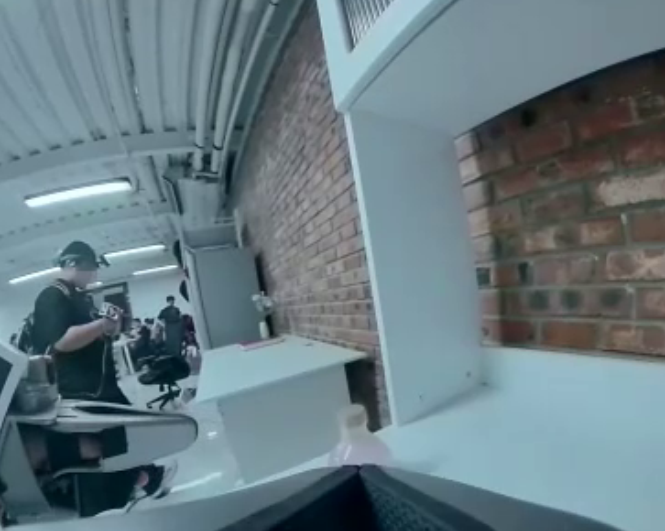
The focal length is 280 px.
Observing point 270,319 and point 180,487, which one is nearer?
point 180,487

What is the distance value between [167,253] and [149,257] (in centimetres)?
28.6

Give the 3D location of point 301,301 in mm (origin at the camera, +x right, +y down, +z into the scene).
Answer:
(-186, 206, 1628)

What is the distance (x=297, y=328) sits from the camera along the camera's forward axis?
176.1 cm

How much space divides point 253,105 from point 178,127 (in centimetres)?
104.9

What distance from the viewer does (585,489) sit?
0.499 feet

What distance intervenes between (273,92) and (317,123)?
769mm

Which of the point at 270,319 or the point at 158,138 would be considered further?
the point at 158,138

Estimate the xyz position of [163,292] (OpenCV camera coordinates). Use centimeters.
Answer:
(-260.6, 31.9, 403.3)

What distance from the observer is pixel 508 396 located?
1.296 ft

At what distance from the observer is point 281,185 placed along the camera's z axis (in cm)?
171.3

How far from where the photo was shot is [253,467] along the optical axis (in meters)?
0.753

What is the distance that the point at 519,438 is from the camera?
27.4cm

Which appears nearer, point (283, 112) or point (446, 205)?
point (446, 205)

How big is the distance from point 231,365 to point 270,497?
125.9 cm

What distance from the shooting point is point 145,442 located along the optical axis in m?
0.144

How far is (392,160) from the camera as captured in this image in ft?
1.443
